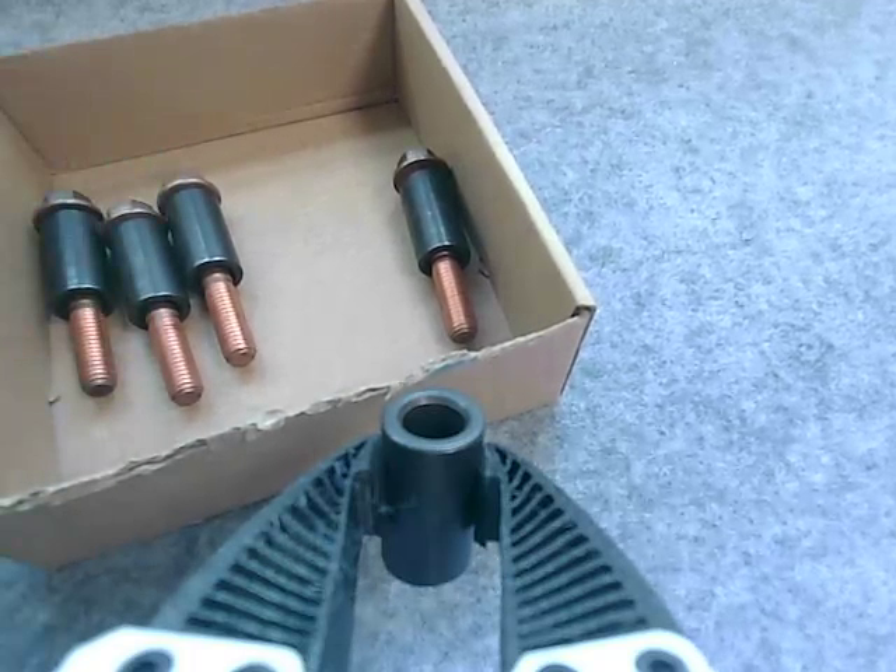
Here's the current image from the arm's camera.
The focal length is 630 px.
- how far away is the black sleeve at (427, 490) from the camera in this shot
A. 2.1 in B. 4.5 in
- B
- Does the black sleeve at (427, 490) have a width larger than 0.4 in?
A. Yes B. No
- A
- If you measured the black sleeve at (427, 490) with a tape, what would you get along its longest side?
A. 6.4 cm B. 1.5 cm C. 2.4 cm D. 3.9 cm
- D
